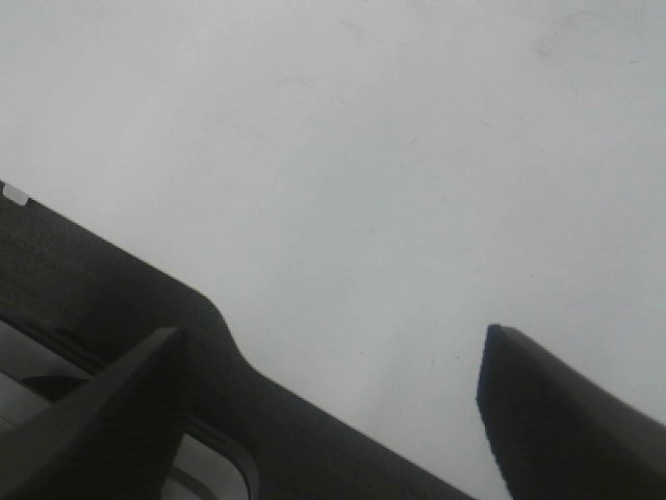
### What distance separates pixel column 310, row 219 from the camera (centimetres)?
35.6

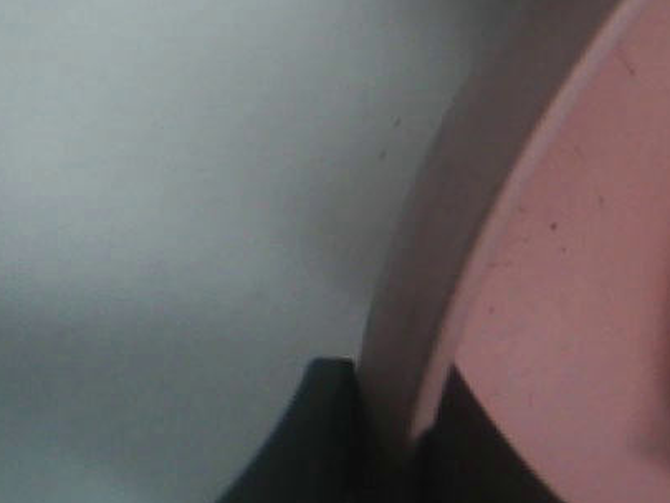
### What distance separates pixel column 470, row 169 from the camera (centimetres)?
9.1

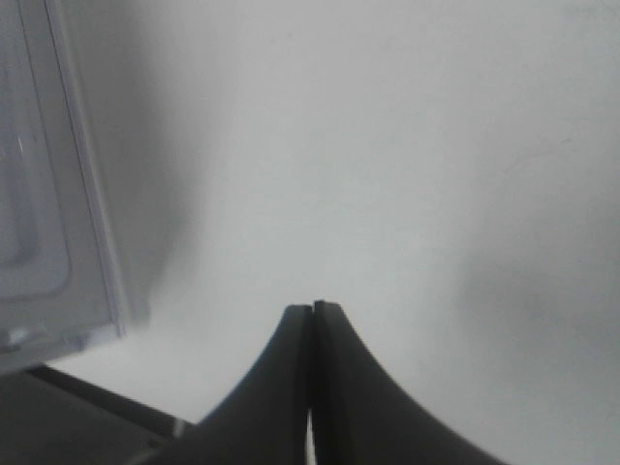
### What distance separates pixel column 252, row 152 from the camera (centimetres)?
25.4

